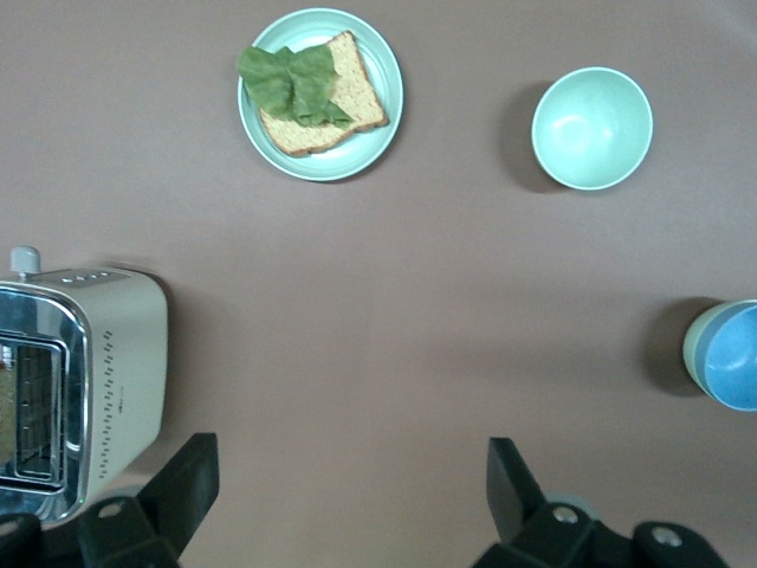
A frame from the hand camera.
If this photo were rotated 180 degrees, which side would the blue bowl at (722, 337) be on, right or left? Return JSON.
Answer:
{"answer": "left"}
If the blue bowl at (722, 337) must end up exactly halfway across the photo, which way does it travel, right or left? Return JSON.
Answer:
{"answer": "left"}
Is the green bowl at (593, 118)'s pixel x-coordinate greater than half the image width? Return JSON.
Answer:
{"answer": "yes"}
